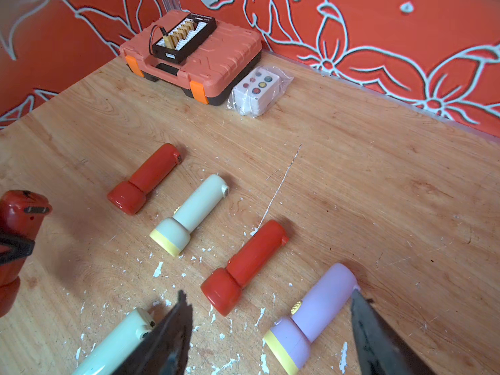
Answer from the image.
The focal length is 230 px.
the matte lilac flashlight at <289, 337> horizontal side vs hand: right
gripper advance needed to reach the matte lilac flashlight at <289, 337>: 8.0 centimetres
approach-axis distance from fingertips to the red flashlight at <222, 286>: 12.1 centimetres
the matte lilac flashlight at <289, 337> vertical offset from gripper line, gripper frame: 15.1 centimetres down
lateral correction for the red flashlight at <222, 286>: left
